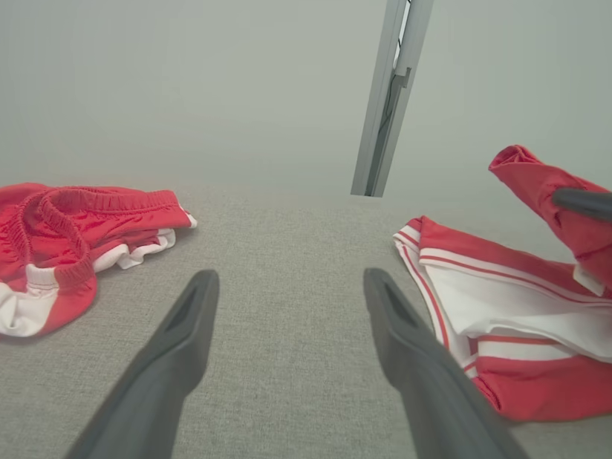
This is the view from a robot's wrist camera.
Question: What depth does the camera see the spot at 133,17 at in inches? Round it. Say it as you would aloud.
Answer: Twenty-five inches.

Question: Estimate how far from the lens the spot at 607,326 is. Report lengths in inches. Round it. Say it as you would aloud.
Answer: Nine inches.

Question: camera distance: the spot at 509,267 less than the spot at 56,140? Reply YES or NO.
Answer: YES.

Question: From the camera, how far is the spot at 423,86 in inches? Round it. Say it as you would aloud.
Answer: Twenty-seven inches.

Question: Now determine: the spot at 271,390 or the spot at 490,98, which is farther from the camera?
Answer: The spot at 490,98.

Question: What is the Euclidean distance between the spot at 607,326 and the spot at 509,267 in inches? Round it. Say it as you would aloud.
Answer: Three inches.

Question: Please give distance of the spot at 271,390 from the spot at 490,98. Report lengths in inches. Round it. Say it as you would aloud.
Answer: Twenty-eight inches.

